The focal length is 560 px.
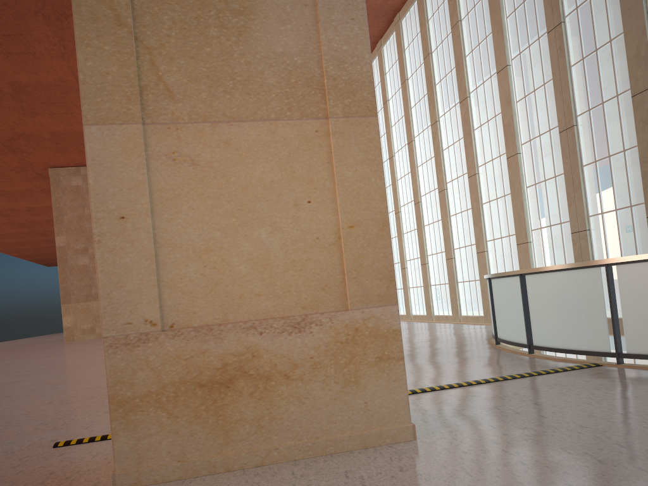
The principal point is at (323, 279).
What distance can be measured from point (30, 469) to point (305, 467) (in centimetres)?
337

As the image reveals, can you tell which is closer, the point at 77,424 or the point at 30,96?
the point at 77,424

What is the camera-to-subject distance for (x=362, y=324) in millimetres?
5947

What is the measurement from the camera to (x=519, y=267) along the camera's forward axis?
22.7 metres

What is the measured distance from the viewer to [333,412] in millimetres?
5826

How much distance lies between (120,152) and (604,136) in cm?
1641

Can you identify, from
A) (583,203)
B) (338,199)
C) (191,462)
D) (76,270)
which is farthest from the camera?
(76,270)

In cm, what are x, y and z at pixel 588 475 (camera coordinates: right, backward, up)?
(208, -441, -154)

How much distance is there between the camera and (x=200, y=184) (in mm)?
5686

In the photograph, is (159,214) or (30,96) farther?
(30,96)

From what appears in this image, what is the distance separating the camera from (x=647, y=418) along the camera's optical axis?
5.87 meters

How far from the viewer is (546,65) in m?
19.9

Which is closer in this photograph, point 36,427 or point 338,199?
point 338,199

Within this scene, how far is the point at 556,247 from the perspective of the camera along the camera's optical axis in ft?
66.6

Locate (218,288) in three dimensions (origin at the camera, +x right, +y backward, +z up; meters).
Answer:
(-1.07, -5.67, -0.09)

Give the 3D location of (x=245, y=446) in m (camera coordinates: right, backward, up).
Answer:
(-0.78, -5.61, -1.67)

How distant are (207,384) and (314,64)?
11.6ft

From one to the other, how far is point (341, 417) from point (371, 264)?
164 cm

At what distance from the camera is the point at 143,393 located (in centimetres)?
543

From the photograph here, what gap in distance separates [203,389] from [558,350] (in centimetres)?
751

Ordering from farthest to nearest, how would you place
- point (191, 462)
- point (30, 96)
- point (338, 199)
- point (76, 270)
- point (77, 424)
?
point (76, 270) → point (30, 96) → point (77, 424) → point (338, 199) → point (191, 462)

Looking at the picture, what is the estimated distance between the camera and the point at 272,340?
5727mm

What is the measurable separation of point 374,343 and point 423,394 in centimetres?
290
